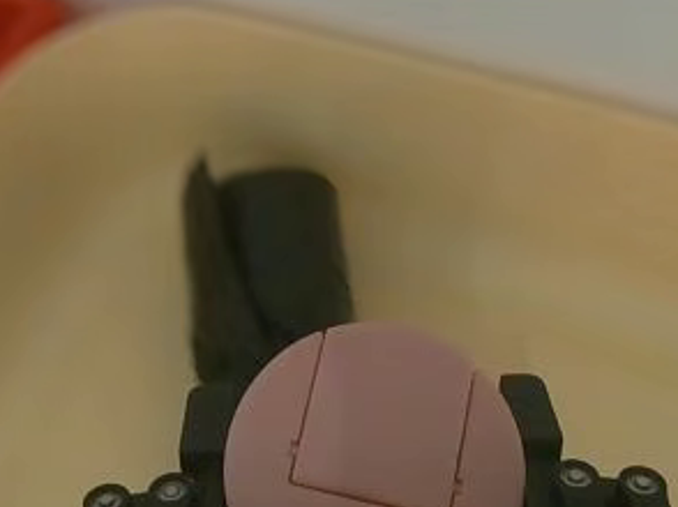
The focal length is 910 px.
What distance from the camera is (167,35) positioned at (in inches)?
10.95

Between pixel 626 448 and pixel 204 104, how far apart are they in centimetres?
17.1

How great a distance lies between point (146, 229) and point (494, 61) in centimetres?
13.5

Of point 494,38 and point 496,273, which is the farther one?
point 496,273

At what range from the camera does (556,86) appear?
0.254m

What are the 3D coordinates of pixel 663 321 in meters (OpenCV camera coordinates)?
(0.102, 0.021, 0.287)

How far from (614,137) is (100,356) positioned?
17.5 centimetres

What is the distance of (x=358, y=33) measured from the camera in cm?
27.2

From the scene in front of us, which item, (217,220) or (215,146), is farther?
(215,146)

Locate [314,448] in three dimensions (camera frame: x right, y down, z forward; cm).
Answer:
(-0.4, 3.3, 15.2)

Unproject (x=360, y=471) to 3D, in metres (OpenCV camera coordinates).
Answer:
(0.004, 0.036, 0.151)

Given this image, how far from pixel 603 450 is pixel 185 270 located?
0.454 ft

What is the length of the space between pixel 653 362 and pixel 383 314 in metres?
0.086

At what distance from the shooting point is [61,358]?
298mm

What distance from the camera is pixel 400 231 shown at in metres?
0.310

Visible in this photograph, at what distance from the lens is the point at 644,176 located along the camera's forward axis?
25.9 centimetres

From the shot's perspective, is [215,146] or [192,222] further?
[215,146]

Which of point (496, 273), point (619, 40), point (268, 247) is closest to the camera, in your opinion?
point (619, 40)

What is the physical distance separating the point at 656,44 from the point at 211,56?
131 millimetres

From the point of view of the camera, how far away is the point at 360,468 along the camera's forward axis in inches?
5.94

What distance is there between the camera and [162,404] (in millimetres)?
289

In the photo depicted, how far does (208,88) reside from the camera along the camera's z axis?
0.291 m

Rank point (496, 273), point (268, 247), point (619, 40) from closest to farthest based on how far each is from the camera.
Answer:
1. point (619, 40)
2. point (268, 247)
3. point (496, 273)
